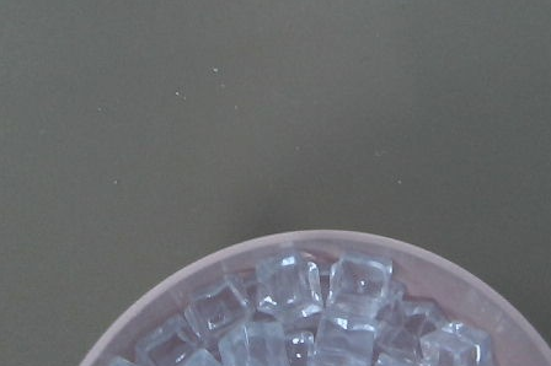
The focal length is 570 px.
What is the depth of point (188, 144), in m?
0.32
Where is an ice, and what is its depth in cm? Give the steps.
Pixel: (252, 349)
Edges: (223, 359), (286, 350)
Size in the image = sqrt((286 - 223)^2 + (359 - 350)^2) = 64 px
Actual size ≈ 2.6 cm
Distance = focal length * actual size / size in the image = 570 * 2.6 / 64 = 23.2 cm
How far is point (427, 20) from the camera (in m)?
0.34
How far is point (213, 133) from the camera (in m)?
0.32
